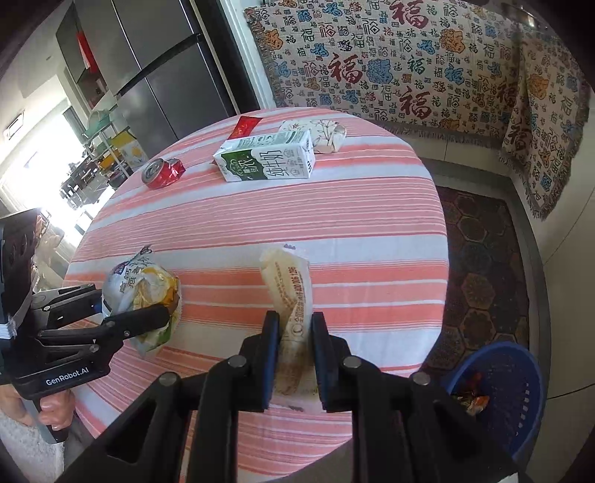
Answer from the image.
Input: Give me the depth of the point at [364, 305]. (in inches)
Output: 5.5 inches
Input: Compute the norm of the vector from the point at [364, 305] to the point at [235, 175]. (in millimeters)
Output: 203 millimeters
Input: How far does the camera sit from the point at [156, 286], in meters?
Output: 0.139 meters
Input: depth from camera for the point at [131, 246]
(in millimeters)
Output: 245 millimeters
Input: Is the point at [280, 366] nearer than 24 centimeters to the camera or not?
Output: yes
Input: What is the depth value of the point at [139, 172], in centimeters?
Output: 41.2 centimeters
